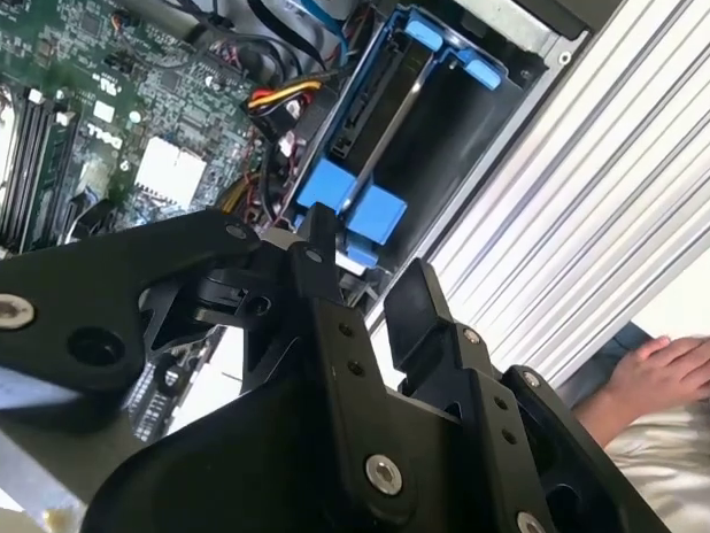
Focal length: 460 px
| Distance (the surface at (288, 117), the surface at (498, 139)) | 148 millimetres. |
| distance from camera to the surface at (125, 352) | 65 millimetres. |
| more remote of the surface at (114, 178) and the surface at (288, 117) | The surface at (114, 178). |
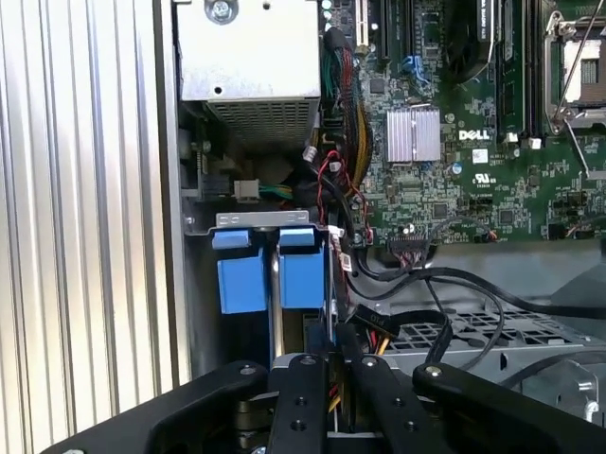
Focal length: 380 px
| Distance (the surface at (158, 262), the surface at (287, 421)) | 288 millimetres. |
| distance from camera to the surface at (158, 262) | 339 millimetres. |
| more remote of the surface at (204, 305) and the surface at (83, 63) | The surface at (83, 63). |
